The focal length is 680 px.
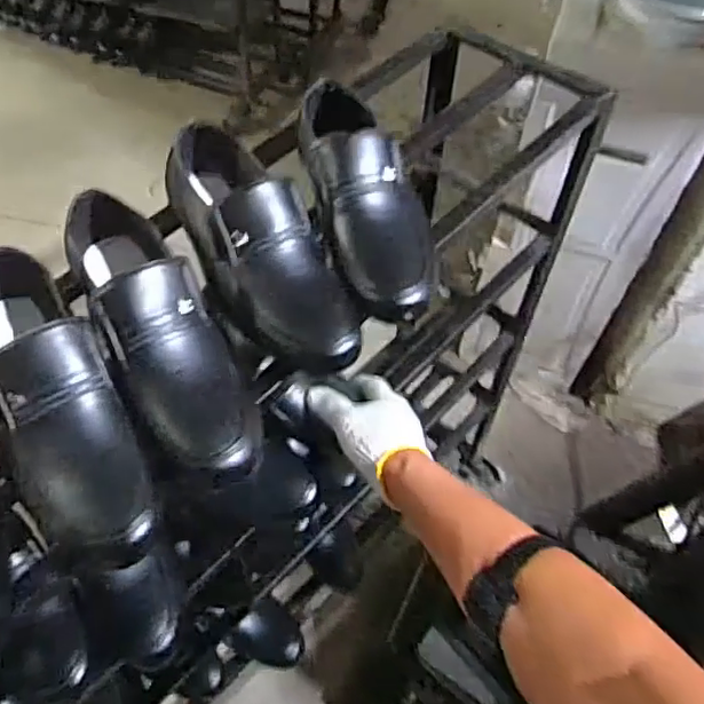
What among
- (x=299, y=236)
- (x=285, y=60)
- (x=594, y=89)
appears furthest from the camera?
(x=285, y=60)

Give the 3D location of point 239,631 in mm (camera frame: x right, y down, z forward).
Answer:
(-167, 390, 1029)

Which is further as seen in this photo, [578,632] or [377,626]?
[377,626]

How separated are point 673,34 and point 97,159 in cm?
208.1

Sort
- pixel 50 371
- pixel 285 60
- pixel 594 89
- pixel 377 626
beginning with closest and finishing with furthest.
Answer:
pixel 50 371 < pixel 594 89 < pixel 377 626 < pixel 285 60

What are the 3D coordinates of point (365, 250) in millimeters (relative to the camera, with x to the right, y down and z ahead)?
(10, -94, 615)

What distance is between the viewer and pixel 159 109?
8.121 feet

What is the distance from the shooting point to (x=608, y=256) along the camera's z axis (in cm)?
139.8

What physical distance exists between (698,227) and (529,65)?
636 mm

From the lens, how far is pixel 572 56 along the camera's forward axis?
112.6 centimetres

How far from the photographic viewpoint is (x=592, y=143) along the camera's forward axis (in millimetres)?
824

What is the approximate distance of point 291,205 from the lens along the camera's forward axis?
0.567 meters

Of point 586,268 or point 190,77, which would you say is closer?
point 586,268

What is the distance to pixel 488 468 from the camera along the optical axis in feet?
5.095

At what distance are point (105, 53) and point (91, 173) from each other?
46.2 centimetres

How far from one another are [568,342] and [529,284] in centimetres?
61.6

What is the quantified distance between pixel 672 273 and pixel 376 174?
3.138 feet

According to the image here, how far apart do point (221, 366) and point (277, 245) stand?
0.117m

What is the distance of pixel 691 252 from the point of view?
1303 millimetres

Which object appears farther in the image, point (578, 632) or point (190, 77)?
point (190, 77)

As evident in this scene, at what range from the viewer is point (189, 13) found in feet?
6.913

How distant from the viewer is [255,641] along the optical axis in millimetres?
1042

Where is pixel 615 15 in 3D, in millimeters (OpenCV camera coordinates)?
(413, -536, 1077)
